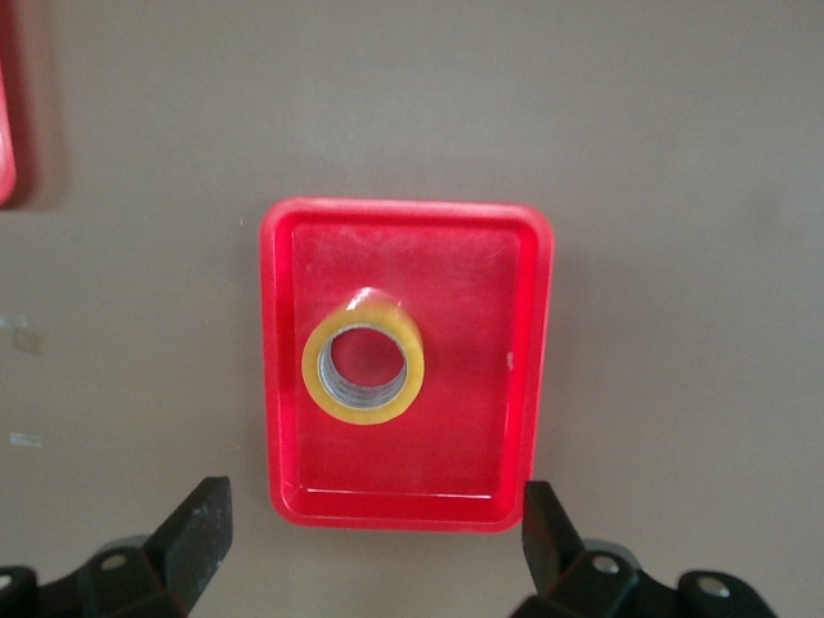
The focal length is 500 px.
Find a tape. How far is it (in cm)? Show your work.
Location: (355, 404)
Edges: (323, 320), (409, 405)
Size in pixels = √((409 − 323)² + (405 − 320)²) = 121 px
Actual size ≈ 11.2 cm
Depth = focal length × actual size / size in pixels = 500 × 11.2 / 121 = 46.3 cm
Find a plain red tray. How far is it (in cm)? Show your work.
Location: (447, 466)
Edges: (397, 528), (408, 203)
Size in pixels = √((408 − 397)² + (528 − 203)²) = 325 px
Actual size ≈ 33.0 cm
Depth = focal length × actual size / size in pixels = 500 × 33.0 / 325 = 50.8 cm
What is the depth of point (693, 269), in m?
0.482
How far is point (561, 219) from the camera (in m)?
0.472
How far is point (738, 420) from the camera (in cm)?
51.8
